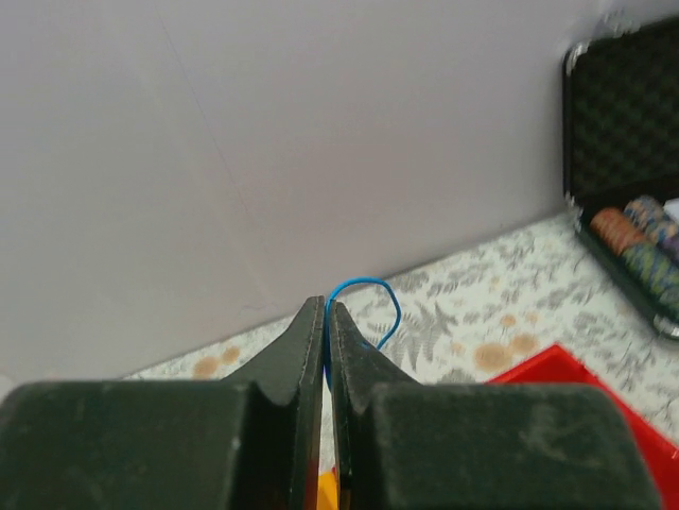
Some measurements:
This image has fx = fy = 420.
### How far off is point <659, 358> from whoever took this picture?
(A) 21.2 centimetres
(B) 85.6 centimetres
(C) 42.6 centimetres
(C) 42.6 centimetres

### which is deeper point <613, 376> or point <651, 211>
(A) point <651, 211>
(B) point <613, 376>
(A) point <651, 211>

### Tell me the distance from the viewpoint to point <517, 272>.
(A) 27.4 centimetres
(B) 13.4 centimetres
(C) 56.3 centimetres
(D) 115.4 centimetres
(C) 56.3 centimetres

### Which one is deeper in the image, point <246, 398> or point <398, 208>?
(A) point <398, 208>
(B) point <246, 398>
(A) point <398, 208>

### Tell me how far into the scene point <581, 84> sits, measured from the camera.
(A) 48.6 centimetres
(B) 27.2 centimetres
(C) 86.9 centimetres
(A) 48.6 centimetres

### Distance of point <398, 208> relative to point <246, 398>?
(A) 21.5 centimetres
(B) 34.0 centimetres
(C) 85.0 centimetres
(D) 53.7 centimetres
(D) 53.7 centimetres

